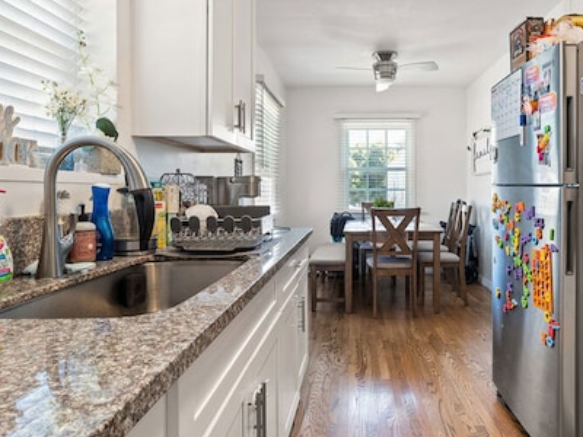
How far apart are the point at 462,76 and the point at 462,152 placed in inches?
40.2

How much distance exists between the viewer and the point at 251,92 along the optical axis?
270cm

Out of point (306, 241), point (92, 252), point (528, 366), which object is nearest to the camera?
point (92, 252)

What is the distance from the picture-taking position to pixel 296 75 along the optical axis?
561 centimetres

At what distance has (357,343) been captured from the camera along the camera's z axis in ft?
11.0

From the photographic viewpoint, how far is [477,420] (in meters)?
2.18

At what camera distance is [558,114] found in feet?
5.24

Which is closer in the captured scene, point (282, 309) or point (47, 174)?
point (47, 174)

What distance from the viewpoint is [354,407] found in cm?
239

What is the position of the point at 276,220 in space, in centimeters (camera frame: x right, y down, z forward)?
(-16, 2, 588)

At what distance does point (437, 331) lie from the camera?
3.53 meters

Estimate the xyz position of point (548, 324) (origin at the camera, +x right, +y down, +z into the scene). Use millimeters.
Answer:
(980, 404, 1727)

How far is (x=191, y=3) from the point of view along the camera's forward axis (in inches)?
77.5

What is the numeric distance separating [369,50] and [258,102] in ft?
3.94

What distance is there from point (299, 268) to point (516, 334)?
104 cm

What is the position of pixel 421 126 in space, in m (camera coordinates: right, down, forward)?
(1.71, -1.21, 6.04)

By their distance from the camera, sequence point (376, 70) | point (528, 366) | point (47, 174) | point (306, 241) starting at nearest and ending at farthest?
1. point (47, 174)
2. point (528, 366)
3. point (306, 241)
4. point (376, 70)

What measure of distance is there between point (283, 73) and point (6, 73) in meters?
4.28

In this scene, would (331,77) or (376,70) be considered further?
(331,77)

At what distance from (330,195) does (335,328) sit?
9.04ft

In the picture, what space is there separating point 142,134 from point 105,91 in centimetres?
23

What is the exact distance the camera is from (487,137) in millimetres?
4969

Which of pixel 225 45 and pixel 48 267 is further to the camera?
pixel 225 45
